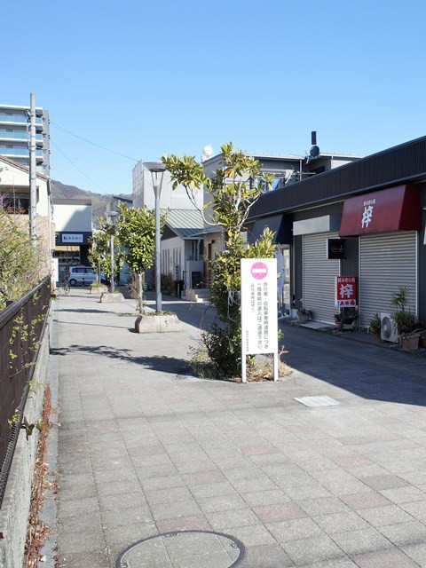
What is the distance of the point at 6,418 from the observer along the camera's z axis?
3969 mm

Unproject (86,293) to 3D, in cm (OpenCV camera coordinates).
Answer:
(-884, 65, 4162)

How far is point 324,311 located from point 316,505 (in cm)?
1443

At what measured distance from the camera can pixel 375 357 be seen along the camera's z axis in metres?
12.8

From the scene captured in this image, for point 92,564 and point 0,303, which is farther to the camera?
point 0,303

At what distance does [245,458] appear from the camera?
6.30 meters

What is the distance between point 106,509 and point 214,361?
5669mm

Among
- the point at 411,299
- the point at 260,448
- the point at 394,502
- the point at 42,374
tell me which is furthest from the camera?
the point at 411,299

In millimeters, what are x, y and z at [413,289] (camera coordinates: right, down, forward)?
(4849, 140, 14422)

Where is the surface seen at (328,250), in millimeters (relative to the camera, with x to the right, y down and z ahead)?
(3415, -981, 17547)

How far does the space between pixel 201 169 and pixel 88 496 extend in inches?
266

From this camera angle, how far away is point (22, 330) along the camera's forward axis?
581 cm

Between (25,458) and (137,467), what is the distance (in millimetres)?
1950

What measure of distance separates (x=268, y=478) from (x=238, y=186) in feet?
19.9

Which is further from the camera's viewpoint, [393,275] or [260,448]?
[393,275]

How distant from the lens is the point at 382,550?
4246 mm

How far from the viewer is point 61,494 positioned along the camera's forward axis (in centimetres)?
541

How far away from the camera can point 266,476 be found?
228 inches

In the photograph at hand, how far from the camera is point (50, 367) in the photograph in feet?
38.3

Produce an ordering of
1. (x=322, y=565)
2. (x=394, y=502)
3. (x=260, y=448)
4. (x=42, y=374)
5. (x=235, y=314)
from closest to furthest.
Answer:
(x=322, y=565) < (x=394, y=502) < (x=260, y=448) < (x=42, y=374) < (x=235, y=314)

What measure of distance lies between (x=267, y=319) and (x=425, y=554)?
6176 mm

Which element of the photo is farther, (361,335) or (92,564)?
(361,335)

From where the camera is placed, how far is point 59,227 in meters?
62.4
